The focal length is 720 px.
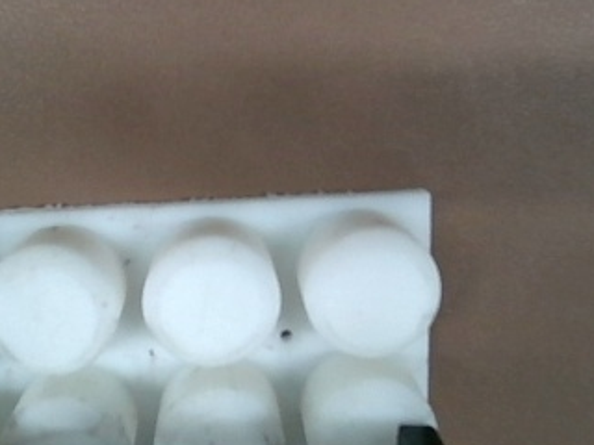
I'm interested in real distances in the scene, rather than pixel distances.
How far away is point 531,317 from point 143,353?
0.089 m

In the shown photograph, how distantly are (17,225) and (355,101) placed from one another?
0.076m

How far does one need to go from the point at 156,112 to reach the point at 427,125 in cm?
5.8

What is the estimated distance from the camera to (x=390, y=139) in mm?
157

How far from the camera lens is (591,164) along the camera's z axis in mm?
164

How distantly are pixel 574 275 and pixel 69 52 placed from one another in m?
0.123

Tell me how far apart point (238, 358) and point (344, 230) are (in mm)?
33

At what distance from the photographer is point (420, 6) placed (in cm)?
15.0

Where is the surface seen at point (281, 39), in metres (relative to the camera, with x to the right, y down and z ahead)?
(-0.003, -0.038, 0.149)

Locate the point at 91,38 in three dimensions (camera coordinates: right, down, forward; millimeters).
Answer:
(-42, -38, 144)

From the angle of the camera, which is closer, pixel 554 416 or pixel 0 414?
pixel 0 414

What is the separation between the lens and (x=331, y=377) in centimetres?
15.3

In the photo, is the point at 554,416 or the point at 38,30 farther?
the point at 554,416

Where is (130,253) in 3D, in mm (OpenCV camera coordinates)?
(-35, 6, 151)

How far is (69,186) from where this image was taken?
151mm

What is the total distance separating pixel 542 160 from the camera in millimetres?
162

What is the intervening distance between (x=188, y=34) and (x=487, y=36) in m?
0.063

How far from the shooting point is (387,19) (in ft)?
0.493

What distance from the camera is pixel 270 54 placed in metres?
0.149

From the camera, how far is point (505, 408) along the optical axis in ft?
0.579
